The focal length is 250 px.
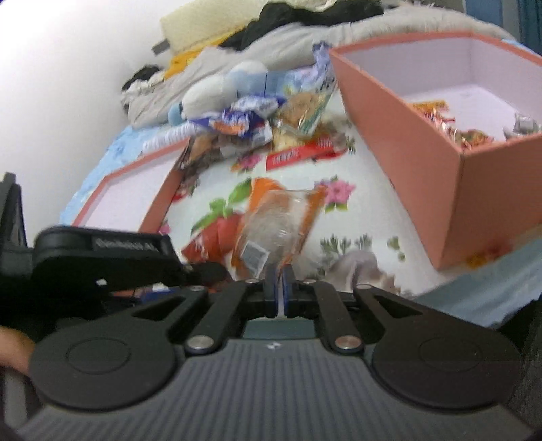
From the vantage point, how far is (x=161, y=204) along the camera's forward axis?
0.371m

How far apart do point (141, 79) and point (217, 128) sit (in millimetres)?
1777

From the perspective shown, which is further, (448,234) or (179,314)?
(448,234)

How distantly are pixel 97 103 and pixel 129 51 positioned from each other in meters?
0.700

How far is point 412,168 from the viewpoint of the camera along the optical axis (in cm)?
17.4

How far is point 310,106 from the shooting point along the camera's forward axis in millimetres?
381

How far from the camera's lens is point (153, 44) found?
1.610m

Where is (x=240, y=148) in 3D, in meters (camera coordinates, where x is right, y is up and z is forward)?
(-0.057, 0.102, 0.406)

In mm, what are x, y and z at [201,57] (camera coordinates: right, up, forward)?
(-342, 708, 975)

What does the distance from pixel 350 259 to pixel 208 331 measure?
0.178 meters

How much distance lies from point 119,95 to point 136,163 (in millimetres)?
1575

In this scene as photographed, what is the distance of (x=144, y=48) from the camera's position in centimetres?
161.6

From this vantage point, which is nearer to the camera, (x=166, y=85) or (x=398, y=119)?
(x=398, y=119)

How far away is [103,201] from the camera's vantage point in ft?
1.724

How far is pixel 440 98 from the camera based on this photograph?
33.8 centimetres

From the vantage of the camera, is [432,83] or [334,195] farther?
[432,83]

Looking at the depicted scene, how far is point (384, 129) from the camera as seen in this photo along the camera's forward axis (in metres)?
0.213

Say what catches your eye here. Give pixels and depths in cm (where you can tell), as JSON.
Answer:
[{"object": "orange packet", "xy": [278, 227]}, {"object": "deep pink box", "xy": [437, 159], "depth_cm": 12.5}]
